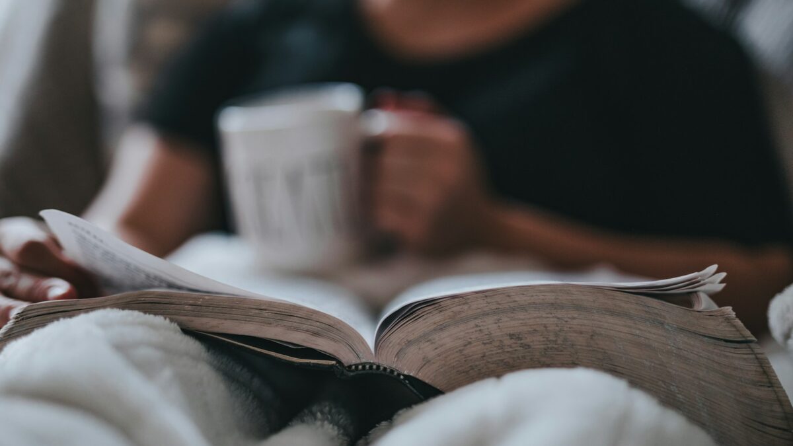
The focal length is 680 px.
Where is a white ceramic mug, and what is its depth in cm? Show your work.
Position in the image: (297, 176)
Edge pixels: (291, 90), (304, 271)
Span in the image = √((304 − 291)² + (271 − 90)²) = 181 px
Real span ≈ 11.2 cm
Depth = focal length × real span ÷ span in the image = 680 × 11.2 ÷ 181 = 42.1 cm
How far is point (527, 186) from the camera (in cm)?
55.3
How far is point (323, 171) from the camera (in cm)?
41.6
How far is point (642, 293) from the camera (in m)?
0.253
